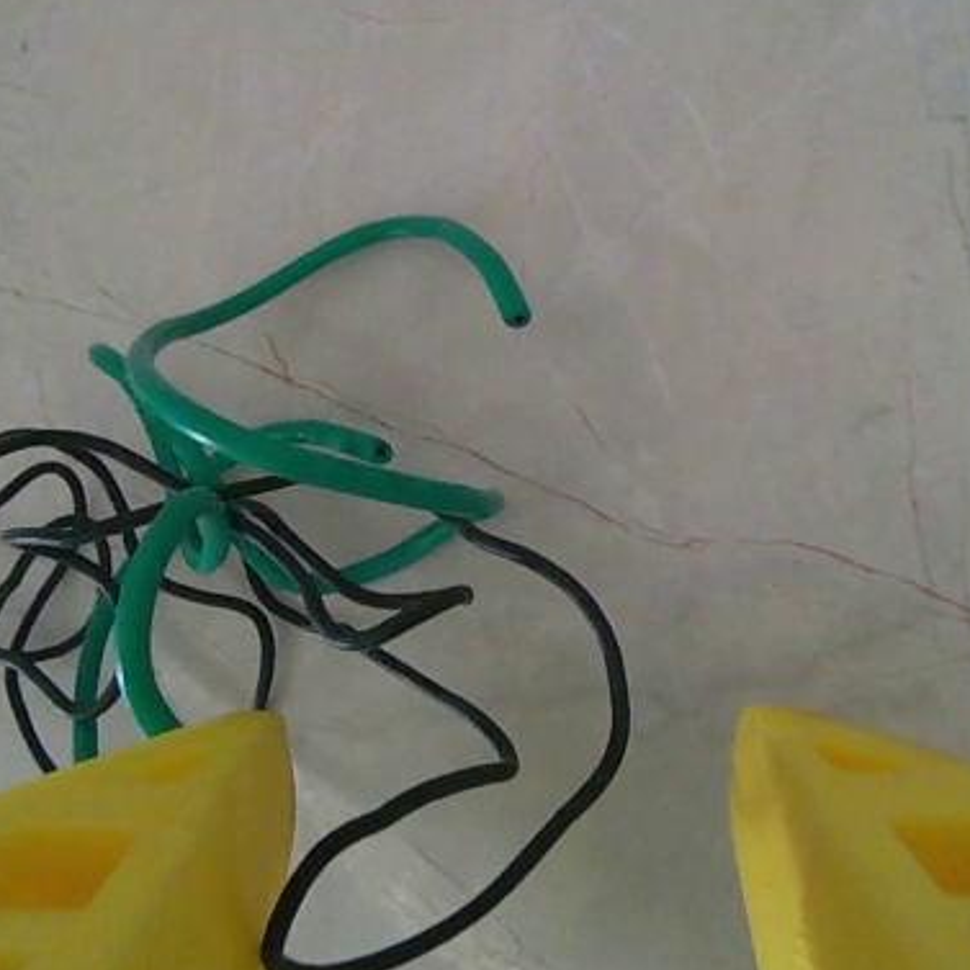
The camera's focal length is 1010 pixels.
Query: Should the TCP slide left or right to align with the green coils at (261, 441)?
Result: left
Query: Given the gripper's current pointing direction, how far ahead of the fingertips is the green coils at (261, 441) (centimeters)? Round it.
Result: roughly 3 centimeters
